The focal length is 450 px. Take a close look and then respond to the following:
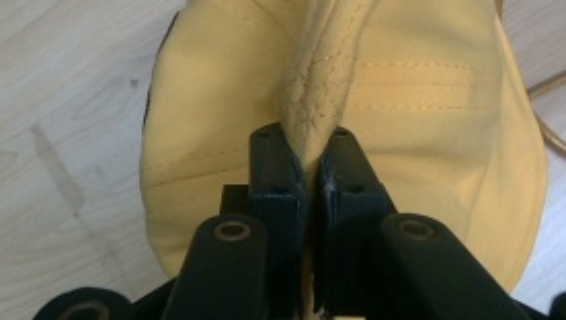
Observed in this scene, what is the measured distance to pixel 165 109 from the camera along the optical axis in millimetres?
133

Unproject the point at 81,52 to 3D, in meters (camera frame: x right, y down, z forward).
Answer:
(-0.116, -0.062, 0.245)

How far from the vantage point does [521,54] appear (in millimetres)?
234

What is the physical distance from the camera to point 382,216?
82mm

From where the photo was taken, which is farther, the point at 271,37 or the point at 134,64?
the point at 134,64

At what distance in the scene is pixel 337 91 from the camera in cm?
9.7

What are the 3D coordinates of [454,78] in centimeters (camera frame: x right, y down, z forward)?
(5.0, -2.4, 13.2)

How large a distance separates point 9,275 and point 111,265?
0.195ft

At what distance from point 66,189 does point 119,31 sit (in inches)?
3.70

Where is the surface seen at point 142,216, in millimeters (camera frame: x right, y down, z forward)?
(-76, 30, 236)

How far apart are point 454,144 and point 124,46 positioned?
18.8 cm

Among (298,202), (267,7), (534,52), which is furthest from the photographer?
(534,52)

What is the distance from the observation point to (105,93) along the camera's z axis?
24.3 centimetres

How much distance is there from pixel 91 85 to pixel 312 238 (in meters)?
0.20

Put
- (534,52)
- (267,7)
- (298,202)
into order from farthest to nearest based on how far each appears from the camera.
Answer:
(534,52) > (267,7) > (298,202)

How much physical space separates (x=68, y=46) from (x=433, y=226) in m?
0.24

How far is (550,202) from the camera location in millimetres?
227

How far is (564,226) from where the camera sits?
8.87 inches

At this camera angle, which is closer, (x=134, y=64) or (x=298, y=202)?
(x=298, y=202)

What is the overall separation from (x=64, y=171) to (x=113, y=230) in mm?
44

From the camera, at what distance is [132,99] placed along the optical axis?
0.24 meters

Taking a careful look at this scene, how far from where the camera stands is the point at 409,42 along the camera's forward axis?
0.13 metres
